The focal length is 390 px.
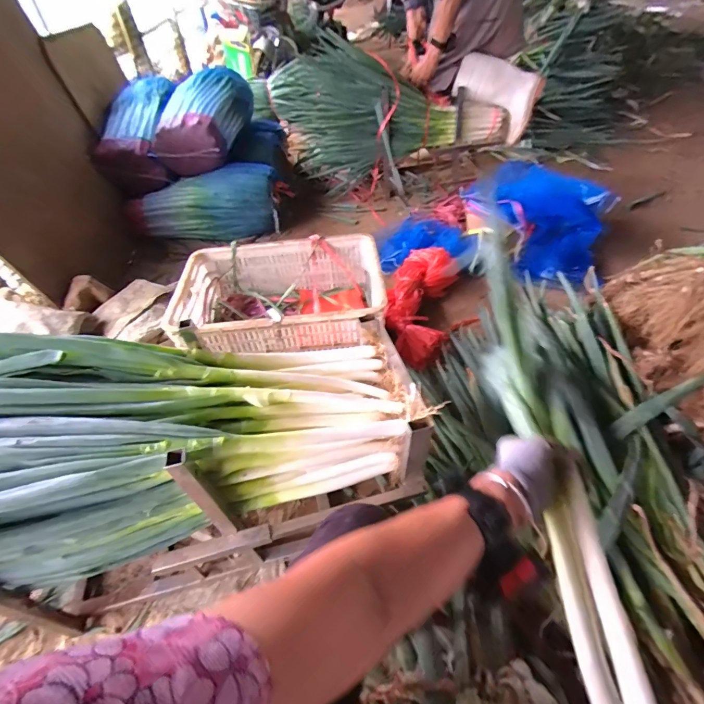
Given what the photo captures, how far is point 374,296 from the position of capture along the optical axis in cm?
111.0

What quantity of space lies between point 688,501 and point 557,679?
392 mm

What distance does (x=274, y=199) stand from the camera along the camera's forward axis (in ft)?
5.00

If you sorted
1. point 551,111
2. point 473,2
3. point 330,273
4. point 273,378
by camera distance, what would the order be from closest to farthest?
point 273,378
point 330,273
point 473,2
point 551,111

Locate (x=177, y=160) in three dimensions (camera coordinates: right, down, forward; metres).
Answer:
(-0.674, -0.741, 1.513)

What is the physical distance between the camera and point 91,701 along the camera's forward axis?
0.15 meters

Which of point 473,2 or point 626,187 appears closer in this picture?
point 473,2

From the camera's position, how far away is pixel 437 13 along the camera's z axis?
1443 mm

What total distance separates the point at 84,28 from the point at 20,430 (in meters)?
1.86

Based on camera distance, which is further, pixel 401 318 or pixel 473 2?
pixel 473 2

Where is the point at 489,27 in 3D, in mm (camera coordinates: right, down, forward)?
(531, -1256, 1516)

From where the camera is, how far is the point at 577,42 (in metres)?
2.02

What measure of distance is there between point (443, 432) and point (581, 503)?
1.979 ft

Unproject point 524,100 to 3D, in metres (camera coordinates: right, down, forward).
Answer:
(0.717, -1.049, 1.633)

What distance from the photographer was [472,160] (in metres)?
2.00

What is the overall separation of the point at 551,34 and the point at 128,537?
281.9 centimetres

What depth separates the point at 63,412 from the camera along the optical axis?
1.882 feet

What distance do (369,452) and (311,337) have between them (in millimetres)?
366

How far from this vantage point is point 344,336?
0.94 metres

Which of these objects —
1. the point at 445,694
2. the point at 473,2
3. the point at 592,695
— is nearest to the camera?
the point at 592,695

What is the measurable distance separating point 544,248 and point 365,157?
0.91 meters

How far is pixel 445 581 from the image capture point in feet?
1.05

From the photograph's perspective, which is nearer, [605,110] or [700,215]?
[700,215]
